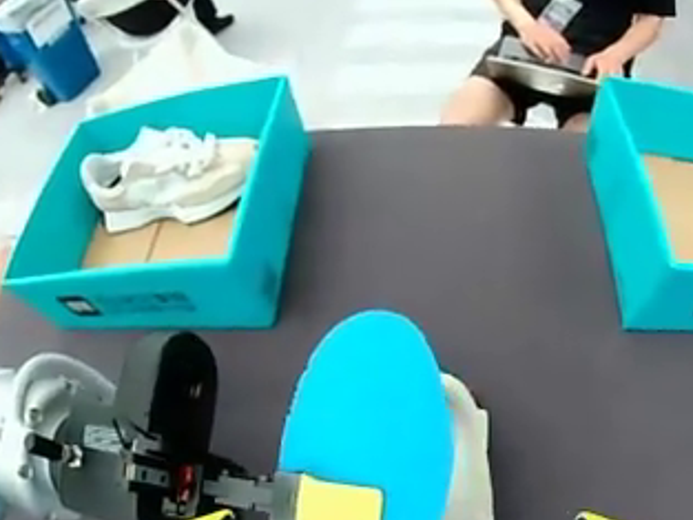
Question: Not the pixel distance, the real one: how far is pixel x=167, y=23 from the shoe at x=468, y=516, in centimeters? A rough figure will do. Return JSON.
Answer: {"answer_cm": 241}

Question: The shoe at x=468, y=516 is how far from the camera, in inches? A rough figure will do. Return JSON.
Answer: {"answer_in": 12}

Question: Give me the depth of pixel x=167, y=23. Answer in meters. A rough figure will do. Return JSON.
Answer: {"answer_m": 1.99}

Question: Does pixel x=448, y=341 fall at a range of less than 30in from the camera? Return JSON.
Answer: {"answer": true}

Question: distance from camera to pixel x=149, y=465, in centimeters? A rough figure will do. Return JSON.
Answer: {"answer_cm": 18}

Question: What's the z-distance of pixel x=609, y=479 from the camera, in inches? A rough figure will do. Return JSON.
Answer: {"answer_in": 15}

